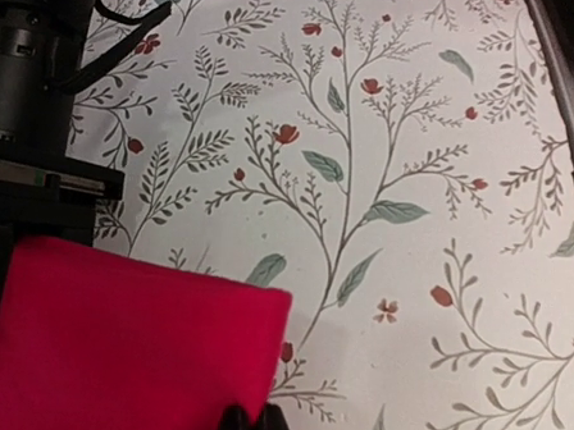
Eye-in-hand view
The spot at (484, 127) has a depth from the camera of 9 inches.
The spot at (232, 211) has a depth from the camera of 8 inches.
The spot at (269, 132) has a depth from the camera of 9 inches.
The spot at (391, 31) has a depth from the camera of 10 inches.
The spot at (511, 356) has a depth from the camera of 7 inches.
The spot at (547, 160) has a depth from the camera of 8 inches.
